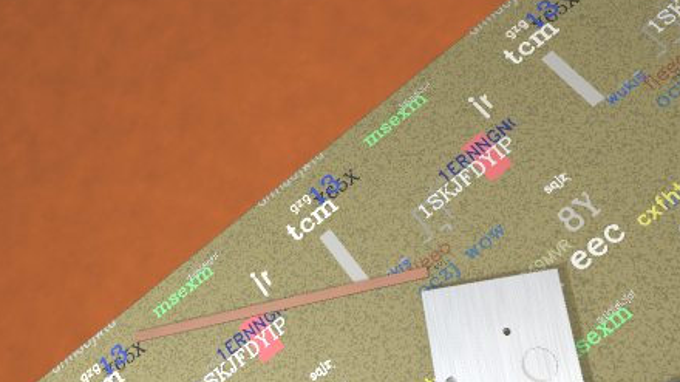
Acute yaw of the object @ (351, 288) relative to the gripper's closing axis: 8 deg
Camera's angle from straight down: 25 deg
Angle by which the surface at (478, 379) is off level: 0 deg
